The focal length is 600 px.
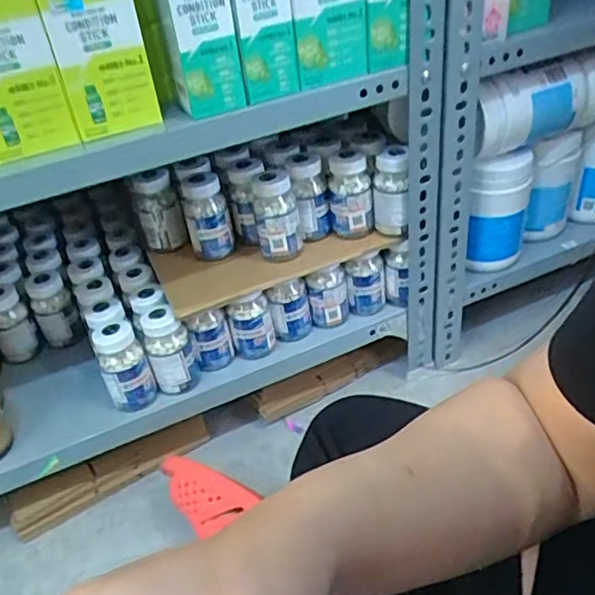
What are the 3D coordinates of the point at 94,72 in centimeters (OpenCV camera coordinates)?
(-16.2, -18.0, 47.9)

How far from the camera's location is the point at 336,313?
2.405 ft

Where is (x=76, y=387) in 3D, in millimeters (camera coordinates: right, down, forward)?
(-256, 105, 697)

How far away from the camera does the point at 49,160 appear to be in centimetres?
49.2

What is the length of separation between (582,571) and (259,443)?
0.44 m

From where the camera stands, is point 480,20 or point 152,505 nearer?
point 480,20

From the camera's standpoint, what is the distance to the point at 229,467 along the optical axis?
753mm

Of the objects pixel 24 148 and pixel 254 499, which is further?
pixel 254 499

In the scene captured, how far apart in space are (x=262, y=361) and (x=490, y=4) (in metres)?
0.45

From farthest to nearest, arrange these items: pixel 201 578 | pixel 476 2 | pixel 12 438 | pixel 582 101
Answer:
pixel 582 101
pixel 12 438
pixel 476 2
pixel 201 578

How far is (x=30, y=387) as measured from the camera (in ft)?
2.38

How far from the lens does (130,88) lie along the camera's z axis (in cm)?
50.4

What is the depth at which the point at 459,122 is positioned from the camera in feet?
2.10

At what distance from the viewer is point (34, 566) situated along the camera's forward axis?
664 mm

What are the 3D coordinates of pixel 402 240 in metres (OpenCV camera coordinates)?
(0.124, -0.067, 0.708)

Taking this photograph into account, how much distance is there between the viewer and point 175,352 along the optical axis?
652 millimetres

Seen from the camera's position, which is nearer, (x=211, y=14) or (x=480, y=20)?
(x=211, y=14)

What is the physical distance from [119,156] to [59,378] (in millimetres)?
341

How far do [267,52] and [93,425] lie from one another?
42.2 cm

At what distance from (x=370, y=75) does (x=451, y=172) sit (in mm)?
159

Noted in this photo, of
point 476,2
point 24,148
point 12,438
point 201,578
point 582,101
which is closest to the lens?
point 201,578

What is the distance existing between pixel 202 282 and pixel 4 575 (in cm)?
39.1

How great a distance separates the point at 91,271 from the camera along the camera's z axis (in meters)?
0.73
